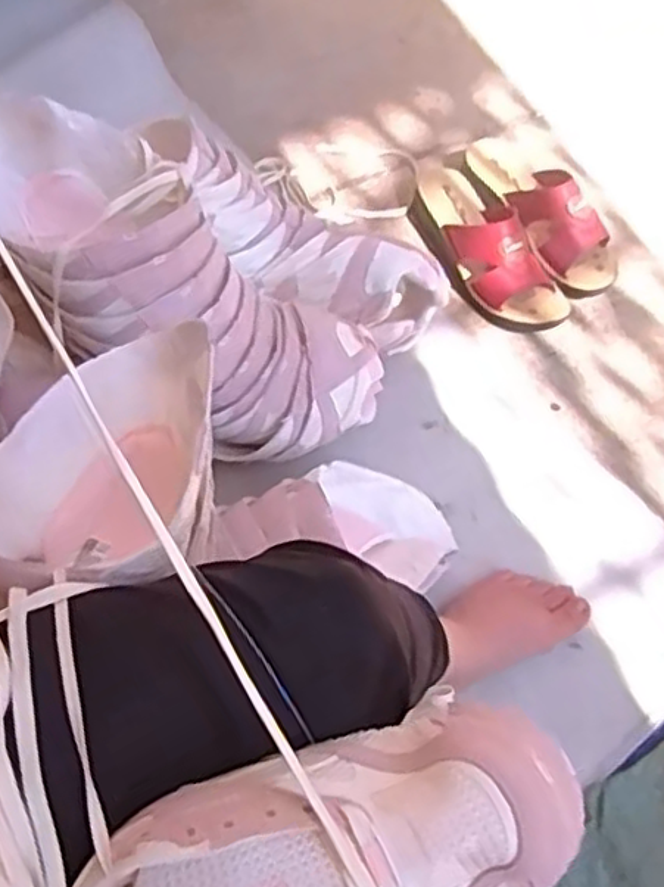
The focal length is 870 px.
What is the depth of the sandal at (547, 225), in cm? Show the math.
Endpoints: (480, 139), (612, 285)
Actual size ~ 22.3 cm
Size in the image = sqrt((612 - 480)**2 + (285 - 139)**2) = 197 px
Distance from the camera = focal length * actual size / size in the image = 870 * 22.3 / 197 = 98.5 cm
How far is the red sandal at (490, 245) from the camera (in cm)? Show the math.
Endpoints: (427, 161), (537, 331)
Actual size ~ 22.3 cm
Size in the image = sqrt((537 - 427)**2 + (331 - 161)**2) = 202 px
Distance from the camera = focal length * actual size / size in the image = 870 * 22.3 / 202 = 96.0 cm
